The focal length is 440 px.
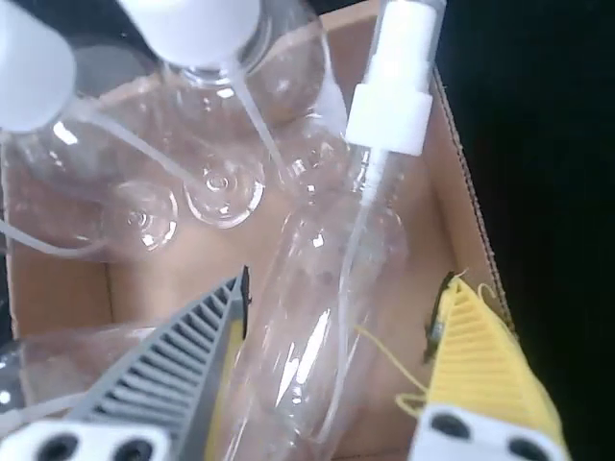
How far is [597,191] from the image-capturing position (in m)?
0.161

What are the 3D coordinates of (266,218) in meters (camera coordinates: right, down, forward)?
(-0.013, -0.003, 0.190)

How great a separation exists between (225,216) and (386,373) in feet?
0.306

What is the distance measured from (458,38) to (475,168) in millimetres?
56

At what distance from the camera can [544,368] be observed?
0.156m

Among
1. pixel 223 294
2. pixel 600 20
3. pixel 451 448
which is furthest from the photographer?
pixel 600 20

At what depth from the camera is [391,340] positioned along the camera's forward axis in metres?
0.169

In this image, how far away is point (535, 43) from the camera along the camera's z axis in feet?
0.573

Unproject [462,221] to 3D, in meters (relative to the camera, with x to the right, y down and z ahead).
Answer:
(0.053, -0.001, 0.140)

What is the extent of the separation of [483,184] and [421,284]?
4.6 centimetres

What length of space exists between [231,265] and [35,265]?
3.02 inches

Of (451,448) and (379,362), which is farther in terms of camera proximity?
(379,362)

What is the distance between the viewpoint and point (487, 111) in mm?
175

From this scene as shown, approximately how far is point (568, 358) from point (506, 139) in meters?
0.084

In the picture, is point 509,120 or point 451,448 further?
point 509,120

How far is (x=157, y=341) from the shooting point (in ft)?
0.314

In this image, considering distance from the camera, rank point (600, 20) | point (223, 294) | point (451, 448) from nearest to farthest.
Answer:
point (451, 448) < point (223, 294) < point (600, 20)

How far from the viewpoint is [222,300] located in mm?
118

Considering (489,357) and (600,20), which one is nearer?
(489,357)

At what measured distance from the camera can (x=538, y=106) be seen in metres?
0.171

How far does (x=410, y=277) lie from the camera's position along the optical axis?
0.171 meters

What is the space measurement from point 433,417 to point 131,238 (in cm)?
16.2

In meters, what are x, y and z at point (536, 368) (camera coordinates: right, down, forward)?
(0.086, 0.051, 0.157)
